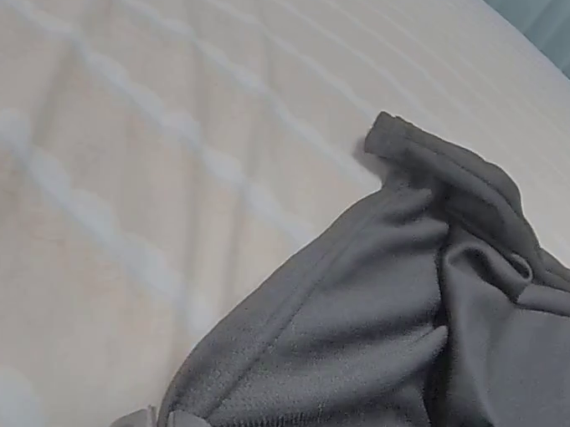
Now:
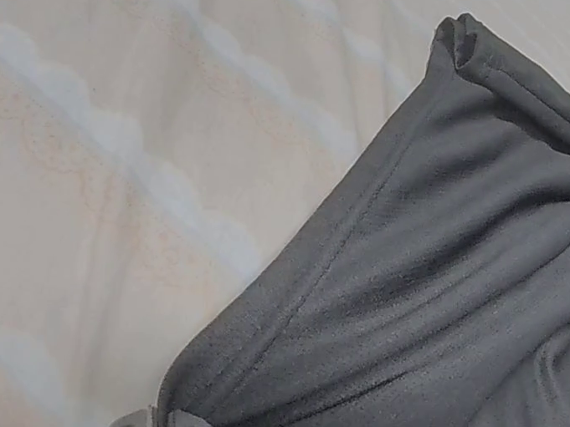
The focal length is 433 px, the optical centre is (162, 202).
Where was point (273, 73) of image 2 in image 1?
[99, 209]
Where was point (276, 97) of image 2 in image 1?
[96, 236]
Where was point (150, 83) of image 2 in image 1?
out of view
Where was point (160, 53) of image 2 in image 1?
out of view
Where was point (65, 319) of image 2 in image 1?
out of view
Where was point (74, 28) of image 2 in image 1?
out of view
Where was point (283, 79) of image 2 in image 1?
[110, 215]
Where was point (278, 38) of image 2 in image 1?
[117, 166]
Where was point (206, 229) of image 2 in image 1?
out of view
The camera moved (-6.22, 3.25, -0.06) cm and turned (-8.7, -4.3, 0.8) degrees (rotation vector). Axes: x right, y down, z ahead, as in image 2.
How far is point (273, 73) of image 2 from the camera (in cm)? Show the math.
Same point in image 1: (99, 209)
Lens distortion: small
With the camera's turn undone = (99, 209) rotated by (8.7, 4.3, -0.8) degrees = (131, 144)
Parallax in x = 131 - 273 = -142 px
Pixels from centre = 131 - 162 = -31 px
Depth = (focal length * move right - pixels from centre * move ahead) / parallax = (433 * (-6.22) - (-31) * (-0.06)) / (-142) = (-2693.26 - 1.86) / (-142) = -2695.12 / (-142) = 19.0 cm
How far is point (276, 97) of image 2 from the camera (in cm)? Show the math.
Same point in image 1: (96, 236)
Lens distortion: small
With the camera's turn undone = (96, 236) rotated by (8.7, 4.3, -0.8) degrees = (129, 171)
Parallax in x = 129 - 276 = -147 px
Pixels from centre = 129 - 162 = -33 px
Depth = (focal length * move right - pixels from centre * move ahead) / parallax = (433 * (-6.22) - (-33) * (-0.06)) / (-147) = (-2693.26 - 1.98) / (-147) = -2695.24 / (-147) = 18.3 cm
